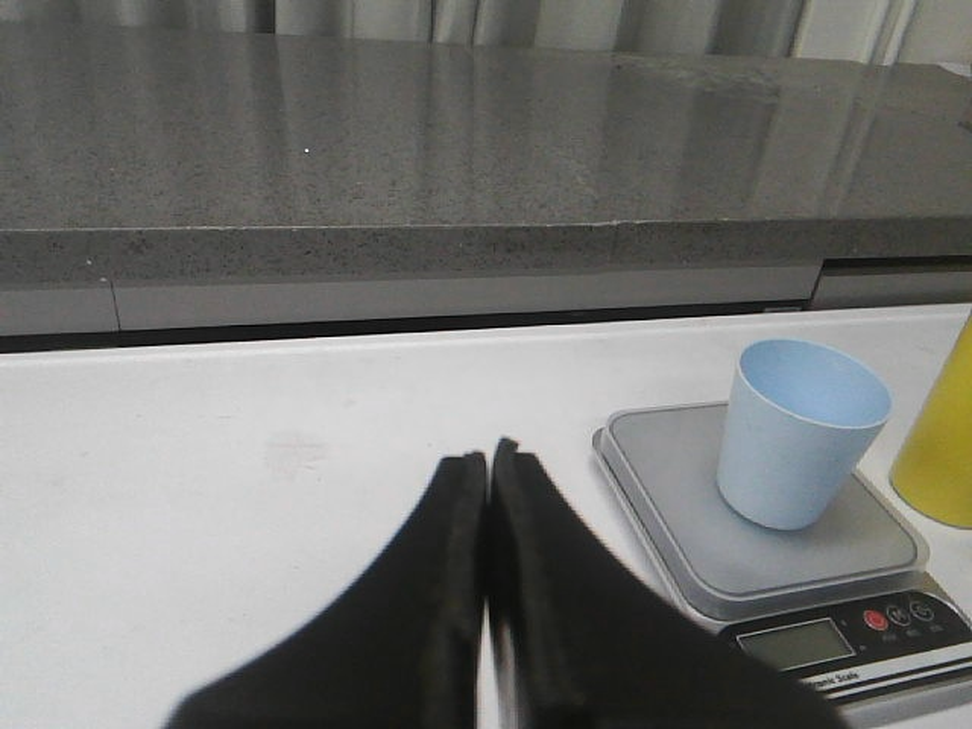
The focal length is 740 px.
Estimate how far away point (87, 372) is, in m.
0.53
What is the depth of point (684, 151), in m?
0.75
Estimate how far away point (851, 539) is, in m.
0.40
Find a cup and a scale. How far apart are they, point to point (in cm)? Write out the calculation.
Cup: pixel (787, 459), depth ≈ 37.2 cm
Scale: pixel (836, 603), depth ≈ 38.4 cm
Gap in the image plane ≈ 8.1 cm
Depth gap = 38.4 − 37.2 = 1.2 cm
Straight-line distance = √(gap in the image plane² + depth gap²) = √(8.1² + 1.2²) = 8.2 cm
